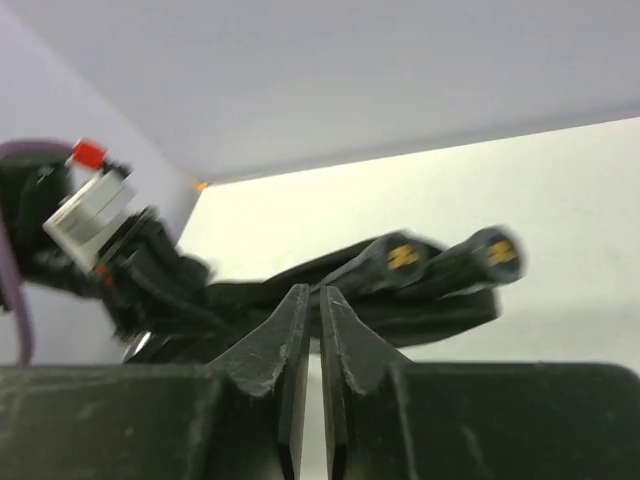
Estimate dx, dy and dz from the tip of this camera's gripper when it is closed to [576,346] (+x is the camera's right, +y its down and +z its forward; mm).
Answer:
(309, 110, 364)

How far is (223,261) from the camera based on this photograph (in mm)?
905

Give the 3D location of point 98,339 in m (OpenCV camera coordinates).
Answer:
(-0.456, 0.205, 0.890)

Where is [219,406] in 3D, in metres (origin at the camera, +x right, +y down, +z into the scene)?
(-0.009, 0.015, 0.040)

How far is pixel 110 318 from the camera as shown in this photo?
34.7 centimetres

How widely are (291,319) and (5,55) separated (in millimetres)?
900

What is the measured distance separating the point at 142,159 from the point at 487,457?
104.8 cm

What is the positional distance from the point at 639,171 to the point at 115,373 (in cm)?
73.8

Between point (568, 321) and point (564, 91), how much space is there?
361mm

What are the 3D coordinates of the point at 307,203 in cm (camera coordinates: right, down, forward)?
(-2.5, -7.4, 88.5)

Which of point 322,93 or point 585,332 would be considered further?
point 322,93

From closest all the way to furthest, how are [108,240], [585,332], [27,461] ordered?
[27,461]
[108,240]
[585,332]

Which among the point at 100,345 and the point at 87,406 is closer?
the point at 87,406

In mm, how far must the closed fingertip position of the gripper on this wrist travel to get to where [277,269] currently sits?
677

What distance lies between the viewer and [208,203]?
1053 mm

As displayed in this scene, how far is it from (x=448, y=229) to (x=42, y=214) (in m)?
0.552

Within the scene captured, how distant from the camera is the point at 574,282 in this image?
555mm

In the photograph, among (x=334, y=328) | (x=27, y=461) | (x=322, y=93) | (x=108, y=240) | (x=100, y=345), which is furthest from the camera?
(x=100, y=345)

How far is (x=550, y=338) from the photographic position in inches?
20.95

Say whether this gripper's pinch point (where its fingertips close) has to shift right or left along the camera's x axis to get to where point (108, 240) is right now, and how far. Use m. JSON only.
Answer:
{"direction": "left", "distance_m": 0.155}

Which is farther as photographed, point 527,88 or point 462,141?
point 462,141

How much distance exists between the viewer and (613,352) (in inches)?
19.35

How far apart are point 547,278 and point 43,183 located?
579 mm

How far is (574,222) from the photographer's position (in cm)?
60.0

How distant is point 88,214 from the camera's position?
282 mm

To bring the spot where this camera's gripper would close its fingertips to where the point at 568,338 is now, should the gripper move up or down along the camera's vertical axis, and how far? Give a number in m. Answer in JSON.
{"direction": "down", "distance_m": 0.102}

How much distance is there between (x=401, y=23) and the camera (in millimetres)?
626
